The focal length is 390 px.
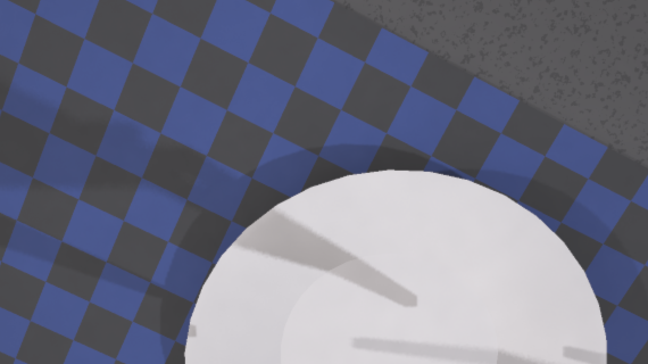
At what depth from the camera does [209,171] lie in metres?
0.159

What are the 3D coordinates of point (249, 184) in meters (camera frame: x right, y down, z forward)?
(-0.030, 0.001, 0.159)

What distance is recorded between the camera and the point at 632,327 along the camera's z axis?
164mm

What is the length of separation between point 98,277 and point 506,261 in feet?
0.549

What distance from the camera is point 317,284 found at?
0.161m

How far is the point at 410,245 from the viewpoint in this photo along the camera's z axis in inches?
6.11

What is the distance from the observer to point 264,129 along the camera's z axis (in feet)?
0.512

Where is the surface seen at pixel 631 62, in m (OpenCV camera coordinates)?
(0.119, -0.046, 0.151)

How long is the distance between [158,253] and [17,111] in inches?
3.08

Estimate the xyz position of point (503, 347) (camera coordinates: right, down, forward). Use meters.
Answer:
(0.075, 0.069, 0.161)

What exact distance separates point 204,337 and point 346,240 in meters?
0.067

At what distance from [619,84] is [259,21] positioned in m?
0.141

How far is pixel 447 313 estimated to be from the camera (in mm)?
161

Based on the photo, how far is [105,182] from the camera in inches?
6.33

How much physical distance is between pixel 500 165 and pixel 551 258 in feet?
0.130

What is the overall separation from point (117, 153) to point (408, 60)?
0.398 feet

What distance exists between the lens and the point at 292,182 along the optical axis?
15.9 centimetres

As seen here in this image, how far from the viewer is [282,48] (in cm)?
15.1
